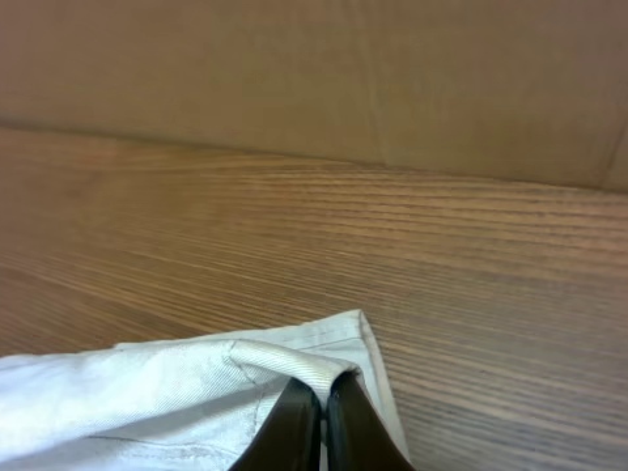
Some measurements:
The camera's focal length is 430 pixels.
The spot at pixel [101, 66] appears at a camera distance of 35.8cm.
The spot at pixel [393, 105] has a depth from the camera of 27.7cm.
The camera is separated from the spot at pixel [616, 322] by 22.4cm.
The depth of the spot at pixel [169, 69] is 33.0cm.
The distance from the camera to the spot at pixel [158, 233] is 35.6cm.
The depth of the spot at pixel [510, 212] is 27.9cm.
The straight-line distance between the spot at pixel [510, 212] and the spot at pixel [616, 322] is 8.9cm.
